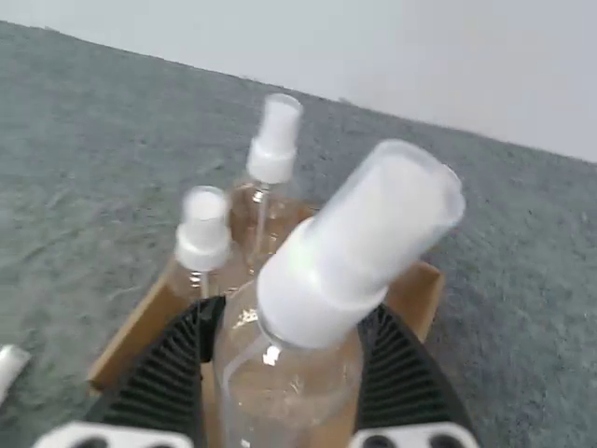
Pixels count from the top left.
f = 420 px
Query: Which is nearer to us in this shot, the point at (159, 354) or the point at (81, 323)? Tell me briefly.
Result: The point at (159, 354) is in front.
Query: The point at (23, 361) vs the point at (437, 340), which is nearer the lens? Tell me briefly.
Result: The point at (23, 361) is closer.
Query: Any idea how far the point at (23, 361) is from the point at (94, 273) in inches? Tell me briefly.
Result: 3.3 inches or so.
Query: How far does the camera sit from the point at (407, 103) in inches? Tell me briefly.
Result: Approximately 21.6 inches.
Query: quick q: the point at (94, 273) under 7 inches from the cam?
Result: no
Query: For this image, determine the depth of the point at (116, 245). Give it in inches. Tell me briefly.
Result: The depth is 15.1 inches.
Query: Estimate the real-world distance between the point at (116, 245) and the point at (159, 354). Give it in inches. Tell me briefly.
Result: My estimate is 12.4 inches.
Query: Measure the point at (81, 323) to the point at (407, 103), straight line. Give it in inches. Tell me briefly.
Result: They're about 17.5 inches apart.
